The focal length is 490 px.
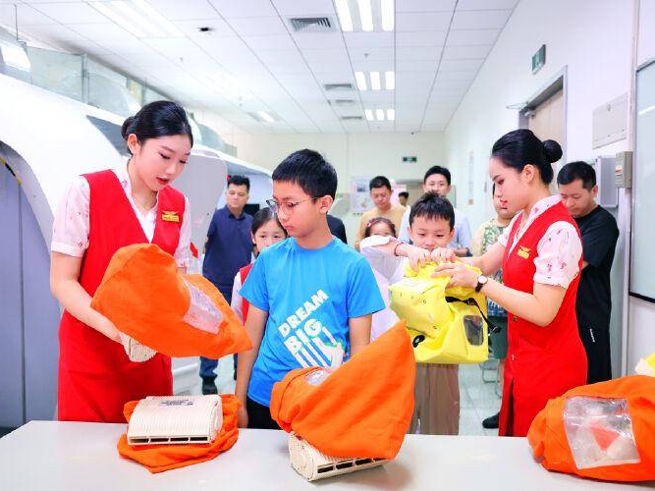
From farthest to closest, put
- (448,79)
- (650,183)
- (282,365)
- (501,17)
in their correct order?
(448,79), (501,17), (650,183), (282,365)

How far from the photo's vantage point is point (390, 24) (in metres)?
4.88

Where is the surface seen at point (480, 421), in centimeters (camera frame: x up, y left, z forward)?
(-114, -99, 313)

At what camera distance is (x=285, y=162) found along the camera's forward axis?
1.42 meters

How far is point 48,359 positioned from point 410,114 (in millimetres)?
7905

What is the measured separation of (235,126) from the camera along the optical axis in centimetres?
1074

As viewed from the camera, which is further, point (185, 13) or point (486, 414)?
point (185, 13)

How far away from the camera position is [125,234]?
147cm

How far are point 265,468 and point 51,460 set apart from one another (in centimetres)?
46

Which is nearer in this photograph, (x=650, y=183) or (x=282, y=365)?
(x=282, y=365)

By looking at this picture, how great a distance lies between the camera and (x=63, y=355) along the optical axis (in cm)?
147

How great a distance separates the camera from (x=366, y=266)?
143cm

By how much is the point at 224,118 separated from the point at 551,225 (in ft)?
30.6

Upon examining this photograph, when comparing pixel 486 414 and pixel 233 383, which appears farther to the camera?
pixel 233 383

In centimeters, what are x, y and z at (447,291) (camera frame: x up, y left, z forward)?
(-15, -38, 156)

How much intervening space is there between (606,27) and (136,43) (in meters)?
4.96

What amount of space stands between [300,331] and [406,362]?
49 cm

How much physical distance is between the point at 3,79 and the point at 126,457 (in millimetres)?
1947

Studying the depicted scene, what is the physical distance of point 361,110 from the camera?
353 inches

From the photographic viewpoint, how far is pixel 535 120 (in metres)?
4.10

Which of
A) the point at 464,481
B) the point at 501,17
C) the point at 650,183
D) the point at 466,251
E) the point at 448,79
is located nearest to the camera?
the point at 464,481

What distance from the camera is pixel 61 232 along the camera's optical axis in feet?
4.57

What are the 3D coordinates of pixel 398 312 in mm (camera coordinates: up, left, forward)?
(-221, -232, 1600)
